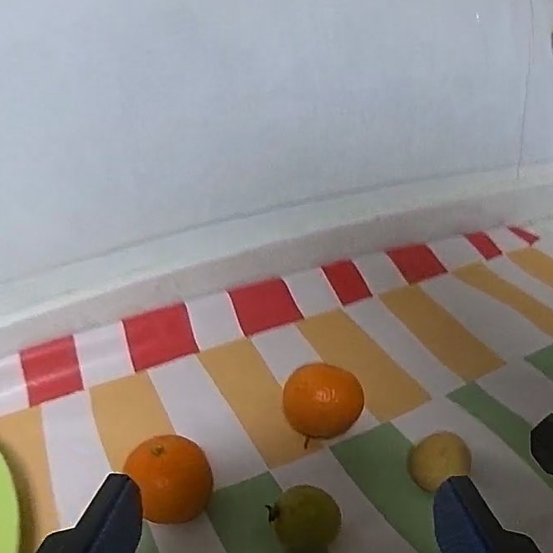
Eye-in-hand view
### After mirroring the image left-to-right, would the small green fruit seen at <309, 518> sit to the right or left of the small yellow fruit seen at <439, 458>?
right

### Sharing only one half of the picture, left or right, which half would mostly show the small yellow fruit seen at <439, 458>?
right

